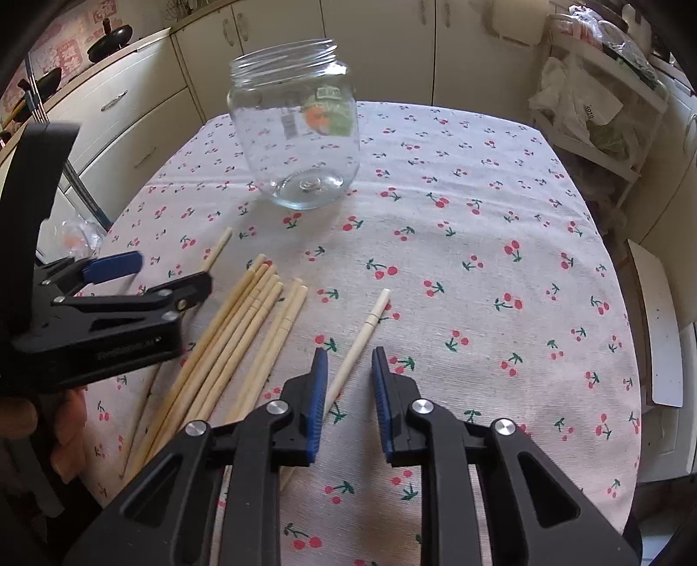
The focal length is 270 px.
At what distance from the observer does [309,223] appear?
18.6cm

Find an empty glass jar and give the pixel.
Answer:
(301, 139)

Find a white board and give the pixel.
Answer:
[658,331]

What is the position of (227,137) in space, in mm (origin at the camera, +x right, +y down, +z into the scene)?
(-164, -205, 287)

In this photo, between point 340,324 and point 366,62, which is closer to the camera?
point 340,324

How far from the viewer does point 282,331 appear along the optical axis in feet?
0.459

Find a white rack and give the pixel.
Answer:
[601, 109]

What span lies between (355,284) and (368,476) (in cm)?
10.4

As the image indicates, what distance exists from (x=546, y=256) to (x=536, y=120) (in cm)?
73.3

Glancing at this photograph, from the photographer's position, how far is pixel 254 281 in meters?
0.161

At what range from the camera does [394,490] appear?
0.094m

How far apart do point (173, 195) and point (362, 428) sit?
0.286 m

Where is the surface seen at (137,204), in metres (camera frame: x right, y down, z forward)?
(-0.258, -0.105, 0.235)

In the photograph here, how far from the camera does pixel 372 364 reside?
0.402 feet

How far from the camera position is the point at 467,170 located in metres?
0.205

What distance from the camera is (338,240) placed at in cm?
17.5

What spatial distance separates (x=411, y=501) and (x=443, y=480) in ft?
0.214

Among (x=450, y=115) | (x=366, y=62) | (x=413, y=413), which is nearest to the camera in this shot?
(x=413, y=413)

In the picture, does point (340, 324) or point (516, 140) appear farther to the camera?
point (516, 140)

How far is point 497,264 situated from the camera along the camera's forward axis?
0.503 feet
